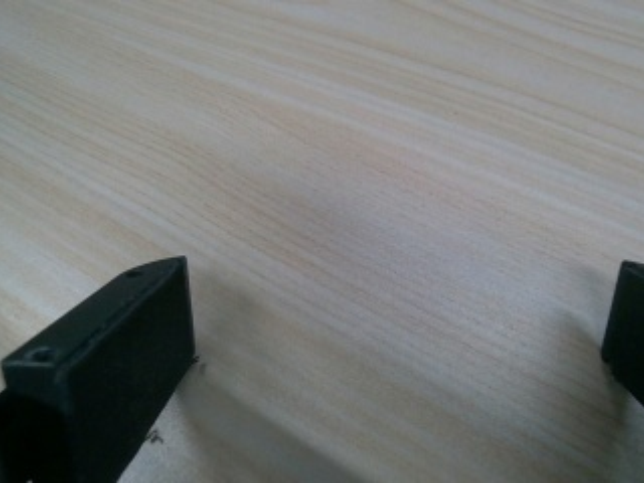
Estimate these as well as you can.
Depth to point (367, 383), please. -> 3.8 inches.
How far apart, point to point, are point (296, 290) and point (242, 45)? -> 3.6 inches.
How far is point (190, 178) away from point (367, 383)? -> 2.9 inches.
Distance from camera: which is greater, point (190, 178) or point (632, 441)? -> Point (190, 178).
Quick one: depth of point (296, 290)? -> 4.2 inches.
